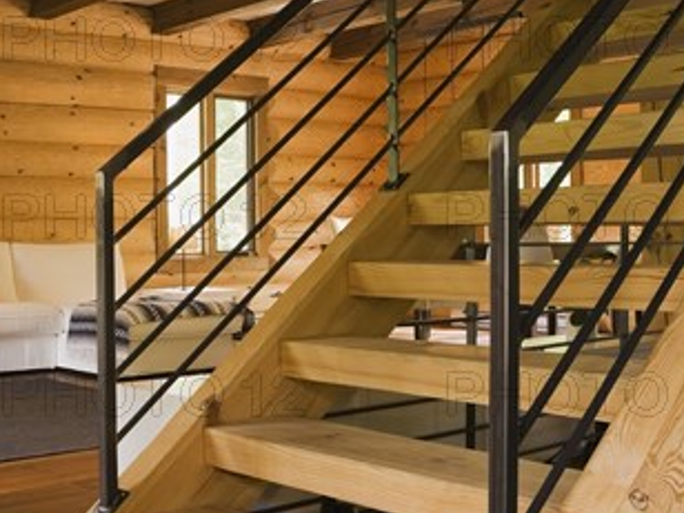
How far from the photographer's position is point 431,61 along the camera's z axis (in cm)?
1092

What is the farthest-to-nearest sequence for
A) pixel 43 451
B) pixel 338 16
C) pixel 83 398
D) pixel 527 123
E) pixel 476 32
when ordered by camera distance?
pixel 476 32 > pixel 338 16 > pixel 83 398 > pixel 43 451 > pixel 527 123

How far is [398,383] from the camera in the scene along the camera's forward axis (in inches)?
99.4

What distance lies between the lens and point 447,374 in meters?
2.45

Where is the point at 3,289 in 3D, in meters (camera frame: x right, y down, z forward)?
(-2.18, 0.21, 6.98)

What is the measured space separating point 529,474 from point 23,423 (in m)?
3.20

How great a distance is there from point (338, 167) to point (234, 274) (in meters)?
1.71

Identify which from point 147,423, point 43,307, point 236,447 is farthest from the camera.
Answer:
point 43,307

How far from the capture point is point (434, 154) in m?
3.21

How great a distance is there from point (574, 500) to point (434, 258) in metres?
1.41

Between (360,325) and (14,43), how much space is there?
5312 millimetres

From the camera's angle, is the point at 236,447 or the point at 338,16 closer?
the point at 236,447

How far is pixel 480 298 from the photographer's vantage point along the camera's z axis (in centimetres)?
261

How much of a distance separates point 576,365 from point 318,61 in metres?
7.76

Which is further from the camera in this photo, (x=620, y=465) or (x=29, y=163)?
(x=29, y=163)

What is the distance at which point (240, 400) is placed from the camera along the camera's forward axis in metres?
2.72

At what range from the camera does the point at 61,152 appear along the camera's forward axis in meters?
7.81

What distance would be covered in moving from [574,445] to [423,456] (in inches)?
23.5

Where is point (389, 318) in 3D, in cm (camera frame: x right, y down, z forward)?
(13, 17, 307)

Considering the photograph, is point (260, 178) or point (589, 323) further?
point (260, 178)

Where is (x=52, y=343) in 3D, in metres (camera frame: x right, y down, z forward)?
(-1.77, 0.53, 6.66)

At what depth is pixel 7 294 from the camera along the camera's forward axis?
6.99 metres

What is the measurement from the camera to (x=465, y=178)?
3.31 meters
